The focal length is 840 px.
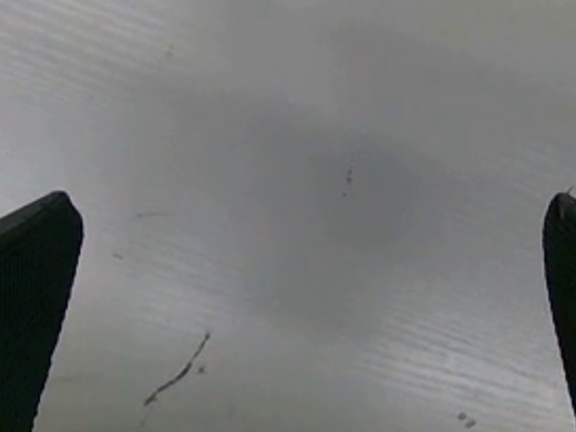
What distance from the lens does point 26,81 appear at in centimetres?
30.9

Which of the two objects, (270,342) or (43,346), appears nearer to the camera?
(43,346)

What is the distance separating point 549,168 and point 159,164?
15.4 centimetres

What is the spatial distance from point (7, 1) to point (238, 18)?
0.08 m

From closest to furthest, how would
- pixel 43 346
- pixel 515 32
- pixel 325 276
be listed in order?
pixel 43 346 → pixel 515 32 → pixel 325 276

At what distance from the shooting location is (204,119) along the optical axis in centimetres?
31.7

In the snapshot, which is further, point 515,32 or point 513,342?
point 513,342

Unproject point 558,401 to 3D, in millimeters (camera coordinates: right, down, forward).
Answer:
(116, 79, 363)

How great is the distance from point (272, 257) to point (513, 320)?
105mm

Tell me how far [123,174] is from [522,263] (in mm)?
164

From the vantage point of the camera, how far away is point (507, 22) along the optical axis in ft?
1.02

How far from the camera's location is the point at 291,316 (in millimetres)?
344

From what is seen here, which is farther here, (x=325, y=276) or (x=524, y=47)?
(x=325, y=276)

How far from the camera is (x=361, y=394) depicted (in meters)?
0.36

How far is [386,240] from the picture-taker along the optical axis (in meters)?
0.34

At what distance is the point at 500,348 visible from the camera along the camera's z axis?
13.92 inches

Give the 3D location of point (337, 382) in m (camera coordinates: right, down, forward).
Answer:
(0.021, 0.068, 0.354)

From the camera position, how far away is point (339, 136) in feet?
1.06

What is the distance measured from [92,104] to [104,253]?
58 mm

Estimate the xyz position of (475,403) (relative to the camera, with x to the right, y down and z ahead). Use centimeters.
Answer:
(8.0, 7.9, 36.1)

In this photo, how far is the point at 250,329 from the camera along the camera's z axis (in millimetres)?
345

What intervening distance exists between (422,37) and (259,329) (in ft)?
0.44

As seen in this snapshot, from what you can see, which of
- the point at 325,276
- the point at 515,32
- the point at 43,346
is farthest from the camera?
the point at 325,276
